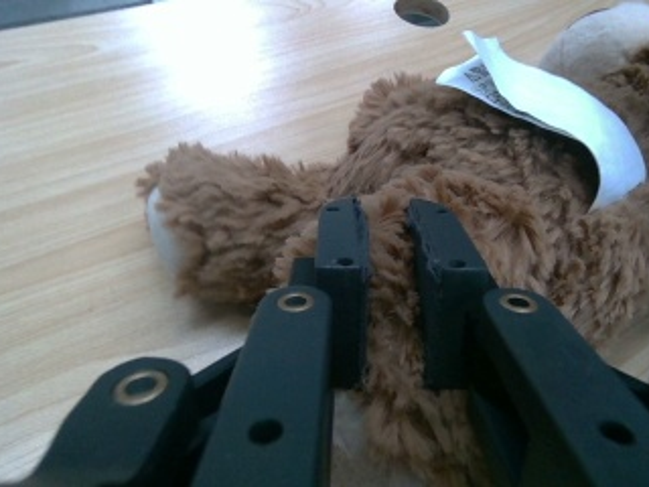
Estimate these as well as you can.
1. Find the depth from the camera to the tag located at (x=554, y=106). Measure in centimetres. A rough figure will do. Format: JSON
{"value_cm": 14}
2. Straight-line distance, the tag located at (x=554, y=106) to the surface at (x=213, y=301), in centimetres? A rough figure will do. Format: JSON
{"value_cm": 17}
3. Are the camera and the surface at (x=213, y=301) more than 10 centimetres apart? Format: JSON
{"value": true}
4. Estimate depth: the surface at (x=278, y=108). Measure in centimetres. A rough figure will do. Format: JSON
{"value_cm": 30}
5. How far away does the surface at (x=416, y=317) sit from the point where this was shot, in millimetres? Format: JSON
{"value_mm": 96}
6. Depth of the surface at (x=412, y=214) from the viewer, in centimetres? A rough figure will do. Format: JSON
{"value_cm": 11}
